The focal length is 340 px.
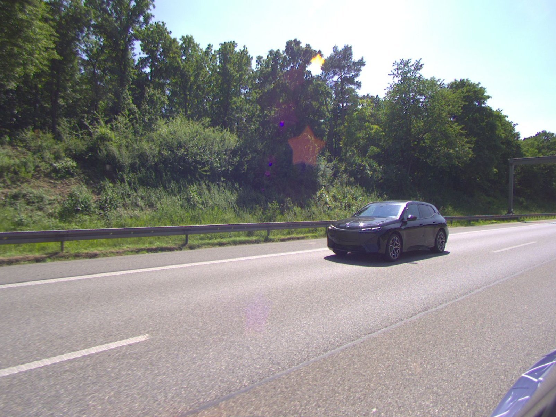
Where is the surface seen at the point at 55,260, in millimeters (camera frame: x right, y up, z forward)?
(-6092, -1373, 9062)

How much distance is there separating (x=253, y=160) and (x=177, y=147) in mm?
5163

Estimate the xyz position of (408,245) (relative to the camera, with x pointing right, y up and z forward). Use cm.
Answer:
(373, -103, 1018)

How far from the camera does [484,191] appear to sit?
55.7m

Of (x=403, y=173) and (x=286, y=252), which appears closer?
(x=286, y=252)

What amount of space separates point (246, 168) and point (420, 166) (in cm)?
3143

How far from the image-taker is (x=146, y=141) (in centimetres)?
1959

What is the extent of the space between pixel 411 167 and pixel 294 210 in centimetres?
2298

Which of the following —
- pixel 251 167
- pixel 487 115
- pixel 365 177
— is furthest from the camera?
pixel 487 115

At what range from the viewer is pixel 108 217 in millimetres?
14217

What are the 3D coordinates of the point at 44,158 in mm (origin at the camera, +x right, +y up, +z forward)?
(-11066, 2291, 15649)

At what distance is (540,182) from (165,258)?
83.1 meters

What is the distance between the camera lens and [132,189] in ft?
54.7

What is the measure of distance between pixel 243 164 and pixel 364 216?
1321 centimetres

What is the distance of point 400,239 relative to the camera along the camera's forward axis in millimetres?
9849

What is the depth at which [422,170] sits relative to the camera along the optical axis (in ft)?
157

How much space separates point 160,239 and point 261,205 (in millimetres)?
7409

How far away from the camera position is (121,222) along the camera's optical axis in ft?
46.4

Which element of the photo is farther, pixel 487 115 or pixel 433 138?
pixel 487 115

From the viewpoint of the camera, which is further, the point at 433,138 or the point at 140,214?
the point at 433,138

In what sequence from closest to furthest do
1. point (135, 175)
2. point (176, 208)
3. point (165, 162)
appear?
1. point (176, 208)
2. point (135, 175)
3. point (165, 162)

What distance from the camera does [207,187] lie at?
779 inches

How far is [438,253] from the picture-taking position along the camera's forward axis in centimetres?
1113
